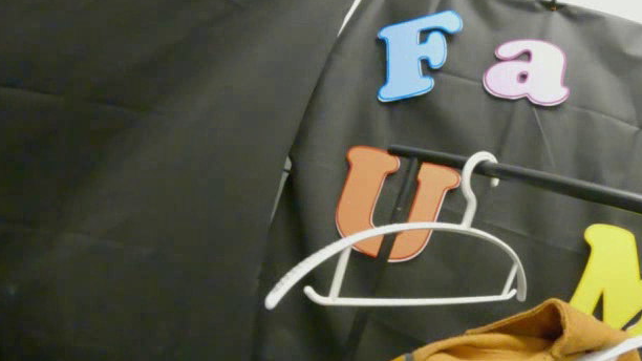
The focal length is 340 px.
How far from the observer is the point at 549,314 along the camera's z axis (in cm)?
11.8

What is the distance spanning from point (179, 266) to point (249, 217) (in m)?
0.233

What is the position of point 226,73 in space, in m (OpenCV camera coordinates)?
(-0.260, -0.305, 0.808)

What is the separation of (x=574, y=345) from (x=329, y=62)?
3.349ft

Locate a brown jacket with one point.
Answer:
[555,336]

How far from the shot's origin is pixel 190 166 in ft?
2.533

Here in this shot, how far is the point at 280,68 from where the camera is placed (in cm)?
89.7

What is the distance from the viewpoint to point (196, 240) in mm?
785

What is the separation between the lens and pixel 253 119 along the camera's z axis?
0.859 m

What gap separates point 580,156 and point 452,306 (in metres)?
0.490

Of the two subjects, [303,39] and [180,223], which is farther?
[303,39]

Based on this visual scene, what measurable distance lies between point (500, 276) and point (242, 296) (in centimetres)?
66.5

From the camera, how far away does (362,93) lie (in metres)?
0.936

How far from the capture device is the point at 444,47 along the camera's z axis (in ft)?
2.722

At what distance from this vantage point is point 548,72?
2.166 feet

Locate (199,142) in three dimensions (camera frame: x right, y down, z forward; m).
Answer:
(-0.301, -0.107, 0.781)
